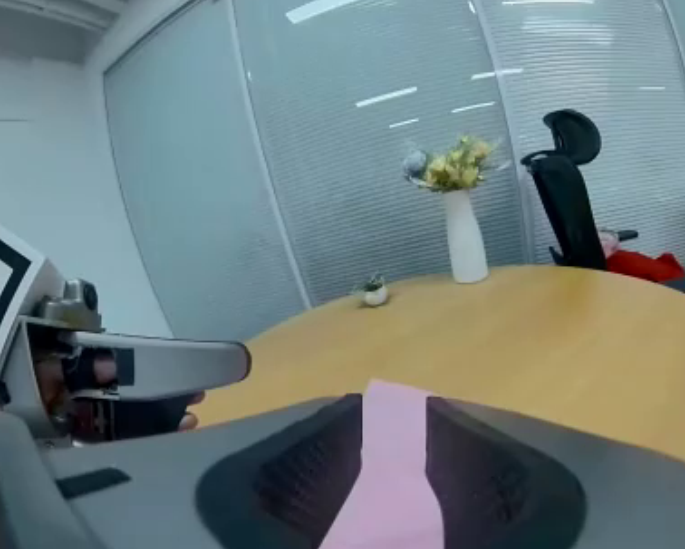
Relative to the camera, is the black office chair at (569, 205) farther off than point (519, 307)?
yes
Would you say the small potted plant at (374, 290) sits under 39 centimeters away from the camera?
no
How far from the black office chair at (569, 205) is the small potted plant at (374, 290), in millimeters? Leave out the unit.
595
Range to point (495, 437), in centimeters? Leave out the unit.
6.7
